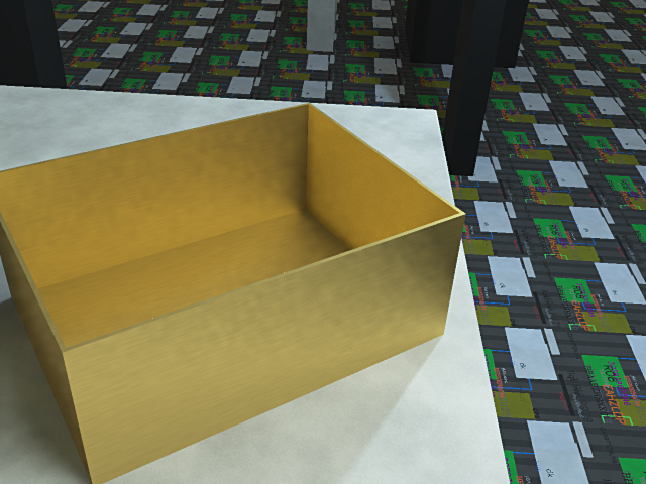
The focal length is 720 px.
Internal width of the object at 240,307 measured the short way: 0.17m
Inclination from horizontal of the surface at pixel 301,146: 90 deg
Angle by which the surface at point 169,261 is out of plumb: 90 deg
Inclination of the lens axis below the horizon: 35 deg
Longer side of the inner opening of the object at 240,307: 0.23m
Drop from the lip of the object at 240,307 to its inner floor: 0.09m
